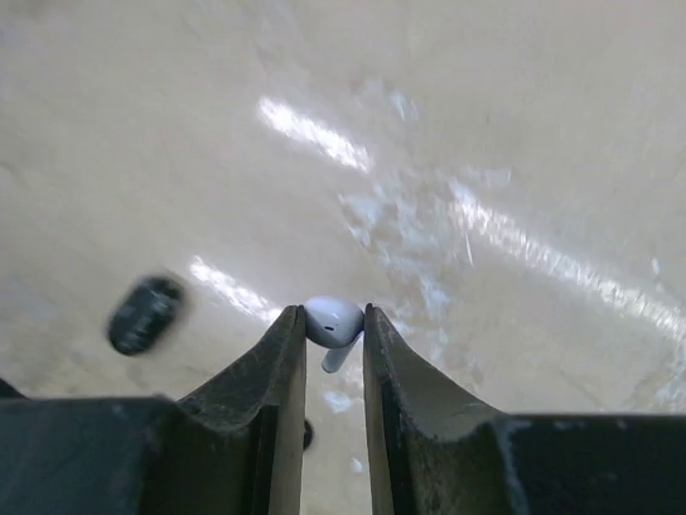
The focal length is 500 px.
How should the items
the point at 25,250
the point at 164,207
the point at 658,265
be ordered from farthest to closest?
1. the point at 25,250
2. the point at 164,207
3. the point at 658,265

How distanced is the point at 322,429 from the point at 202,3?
1.088 ft

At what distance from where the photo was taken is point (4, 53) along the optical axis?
415 mm

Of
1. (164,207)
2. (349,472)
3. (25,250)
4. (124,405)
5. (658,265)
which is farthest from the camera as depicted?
(25,250)

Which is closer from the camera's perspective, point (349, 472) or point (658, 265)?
point (658, 265)

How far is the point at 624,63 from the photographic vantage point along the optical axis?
313mm

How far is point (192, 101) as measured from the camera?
0.377 m

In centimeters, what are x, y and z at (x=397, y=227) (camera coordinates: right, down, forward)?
(3.8, -2.0, 34.4)

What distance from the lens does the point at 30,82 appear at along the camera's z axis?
1.342ft

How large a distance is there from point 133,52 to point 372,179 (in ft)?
0.720

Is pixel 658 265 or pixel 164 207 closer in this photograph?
pixel 658 265

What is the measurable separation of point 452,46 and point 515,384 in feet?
0.758

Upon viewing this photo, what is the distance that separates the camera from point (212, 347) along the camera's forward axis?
373 millimetres

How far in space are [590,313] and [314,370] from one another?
0.189 m

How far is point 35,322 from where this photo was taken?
40.8cm

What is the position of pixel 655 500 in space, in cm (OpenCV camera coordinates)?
(1.9, 1.5, 3.0)

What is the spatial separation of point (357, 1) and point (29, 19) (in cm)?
28.0

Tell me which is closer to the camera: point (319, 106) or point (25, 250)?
point (319, 106)

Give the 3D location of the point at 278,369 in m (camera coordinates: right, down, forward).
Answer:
(-0.012, 0.021, 0.094)

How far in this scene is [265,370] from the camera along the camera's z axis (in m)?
0.093

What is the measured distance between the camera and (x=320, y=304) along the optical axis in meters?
0.140

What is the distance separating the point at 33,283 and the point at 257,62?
25.9cm

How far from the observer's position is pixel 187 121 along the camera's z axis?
0.378m
